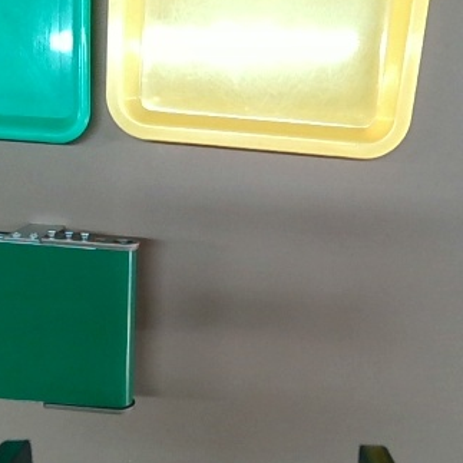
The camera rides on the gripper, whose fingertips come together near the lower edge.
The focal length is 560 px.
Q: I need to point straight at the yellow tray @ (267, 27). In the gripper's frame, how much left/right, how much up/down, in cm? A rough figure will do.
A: right: 4 / up: 22
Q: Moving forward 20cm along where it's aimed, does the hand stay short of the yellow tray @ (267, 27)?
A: yes
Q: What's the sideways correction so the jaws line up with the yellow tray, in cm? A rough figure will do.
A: right: 4
